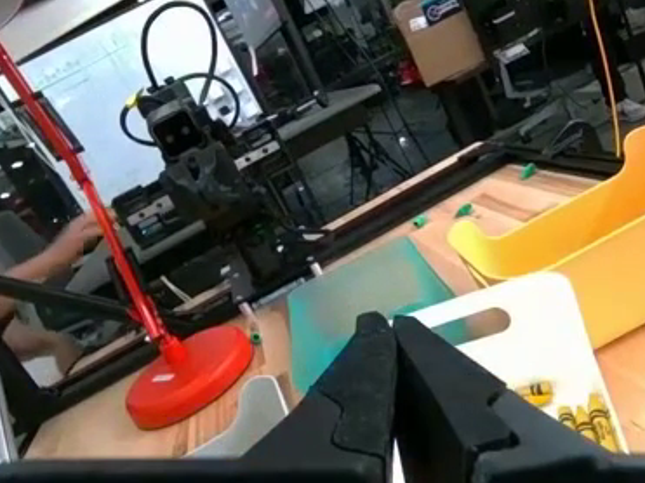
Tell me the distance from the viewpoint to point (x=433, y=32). Around 2317 millimeters.
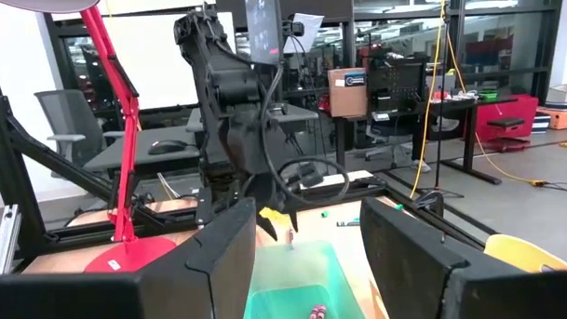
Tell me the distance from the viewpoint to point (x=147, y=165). Around 961 millimeters.
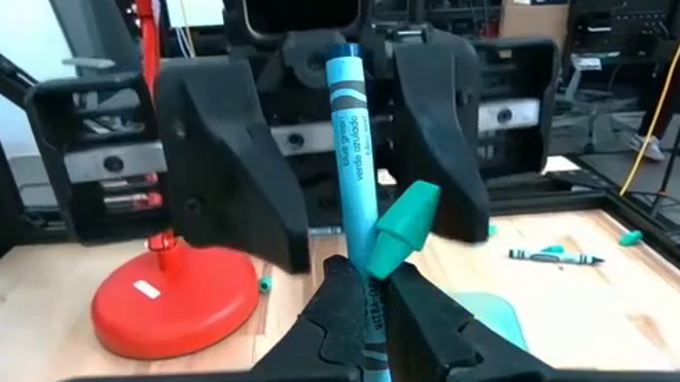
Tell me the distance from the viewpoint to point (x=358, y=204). Around 102 millimeters.
